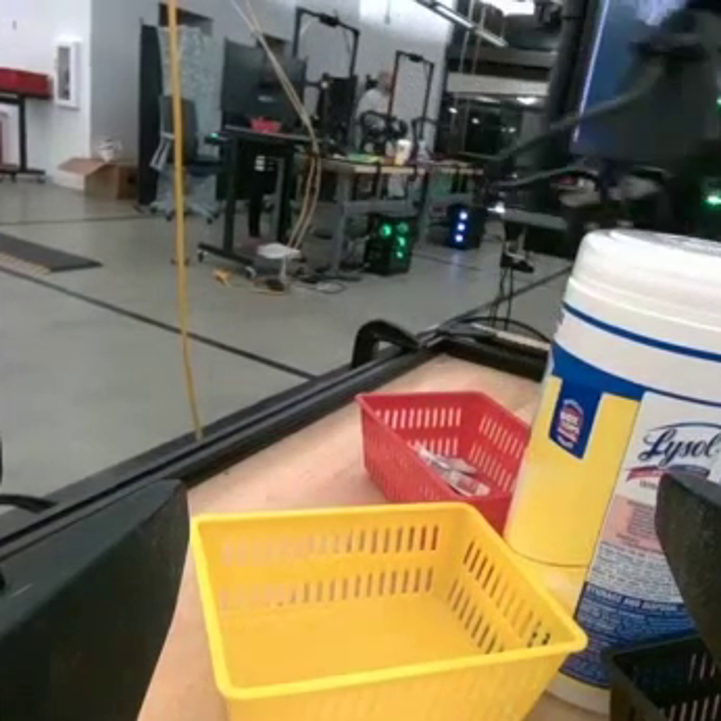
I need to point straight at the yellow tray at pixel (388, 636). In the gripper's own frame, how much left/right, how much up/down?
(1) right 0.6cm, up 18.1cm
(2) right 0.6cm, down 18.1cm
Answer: 2
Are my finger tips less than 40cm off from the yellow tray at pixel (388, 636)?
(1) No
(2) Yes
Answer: 2
